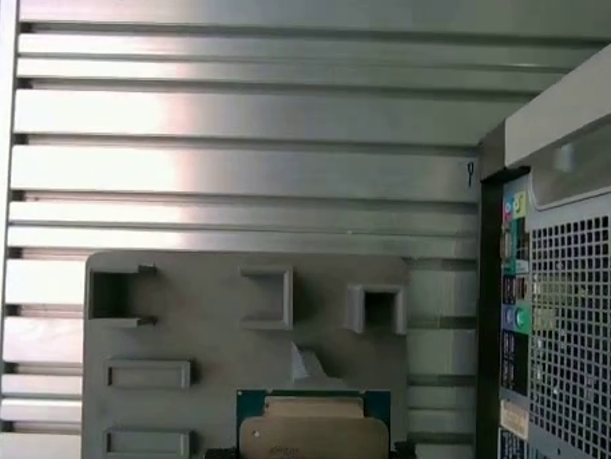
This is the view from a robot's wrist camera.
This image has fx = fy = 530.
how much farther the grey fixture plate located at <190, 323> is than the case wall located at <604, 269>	11 cm.
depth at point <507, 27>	39 cm.
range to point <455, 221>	38 cm.
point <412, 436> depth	36 cm.
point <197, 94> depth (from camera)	38 cm.
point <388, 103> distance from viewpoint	38 cm.
